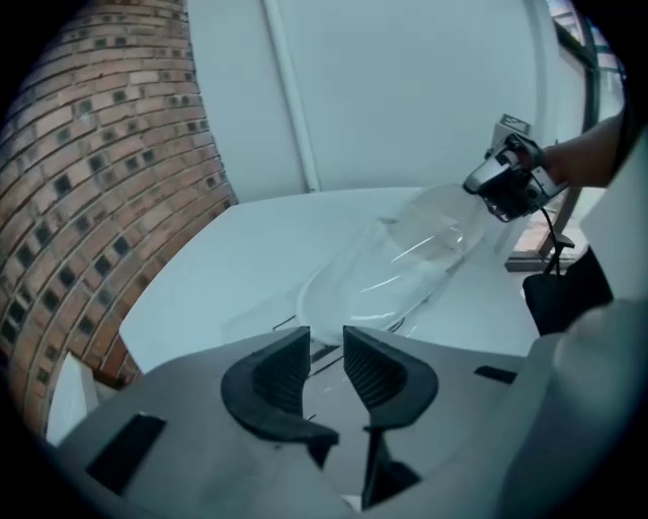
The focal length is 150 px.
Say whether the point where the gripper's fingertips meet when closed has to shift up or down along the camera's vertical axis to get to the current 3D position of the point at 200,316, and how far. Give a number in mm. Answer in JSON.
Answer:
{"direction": "down", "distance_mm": 44}

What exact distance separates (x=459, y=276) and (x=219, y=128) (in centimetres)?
88.6

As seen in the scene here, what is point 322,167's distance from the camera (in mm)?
518

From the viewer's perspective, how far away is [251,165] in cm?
54.9

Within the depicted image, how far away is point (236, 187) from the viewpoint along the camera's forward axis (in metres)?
0.63

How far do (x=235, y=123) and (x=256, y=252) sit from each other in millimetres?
570

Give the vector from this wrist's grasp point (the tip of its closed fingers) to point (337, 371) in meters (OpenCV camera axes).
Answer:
(0.003, 0.058, 0.016)

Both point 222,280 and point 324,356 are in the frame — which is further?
point 222,280

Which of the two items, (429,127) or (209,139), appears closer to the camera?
(429,127)

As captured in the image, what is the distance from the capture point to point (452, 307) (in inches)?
5.85

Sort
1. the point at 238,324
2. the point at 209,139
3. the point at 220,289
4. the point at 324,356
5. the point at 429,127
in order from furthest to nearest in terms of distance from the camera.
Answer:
the point at 209,139, the point at 429,127, the point at 220,289, the point at 238,324, the point at 324,356

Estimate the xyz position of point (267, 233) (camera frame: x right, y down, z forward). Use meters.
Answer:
(-0.137, -0.051, 0.346)

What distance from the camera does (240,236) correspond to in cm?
36.2

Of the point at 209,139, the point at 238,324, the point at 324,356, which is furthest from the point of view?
the point at 209,139

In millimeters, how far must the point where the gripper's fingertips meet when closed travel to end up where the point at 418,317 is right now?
106

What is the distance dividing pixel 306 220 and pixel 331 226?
0.247 ft

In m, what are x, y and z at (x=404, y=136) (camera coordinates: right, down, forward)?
(0.249, -0.379, 0.385)

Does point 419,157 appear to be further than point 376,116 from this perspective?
Yes

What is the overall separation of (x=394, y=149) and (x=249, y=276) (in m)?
0.55

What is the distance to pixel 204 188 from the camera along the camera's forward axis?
1.625 feet

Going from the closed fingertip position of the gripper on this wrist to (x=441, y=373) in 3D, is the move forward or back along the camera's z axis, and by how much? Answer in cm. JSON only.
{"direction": "back", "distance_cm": 6.7}

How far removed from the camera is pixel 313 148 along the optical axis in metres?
0.48

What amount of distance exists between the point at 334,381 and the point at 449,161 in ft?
2.15

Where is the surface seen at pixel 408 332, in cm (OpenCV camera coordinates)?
(8.8, 8.4, 14.3)

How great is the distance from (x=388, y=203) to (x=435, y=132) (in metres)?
0.32

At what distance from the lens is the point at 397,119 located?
0.36m

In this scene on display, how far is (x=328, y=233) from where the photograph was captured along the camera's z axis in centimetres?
30.3
